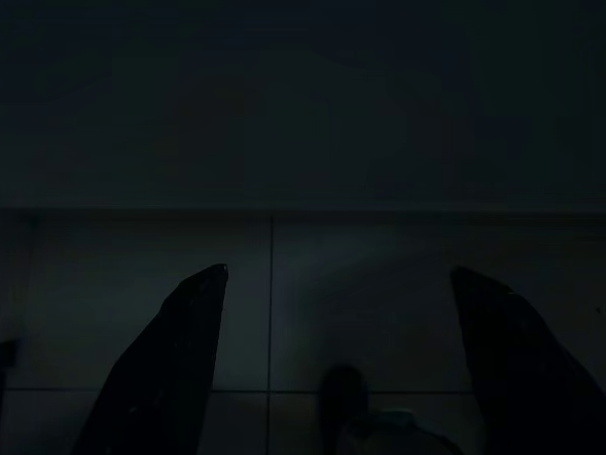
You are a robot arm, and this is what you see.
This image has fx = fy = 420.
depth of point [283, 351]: 58.4 cm
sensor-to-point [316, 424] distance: 56.8 cm
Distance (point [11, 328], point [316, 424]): 43.5 cm
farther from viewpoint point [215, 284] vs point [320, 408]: Point [320, 408]
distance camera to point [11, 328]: 57.5 cm
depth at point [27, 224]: 58.9 cm
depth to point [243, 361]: 58.2 cm
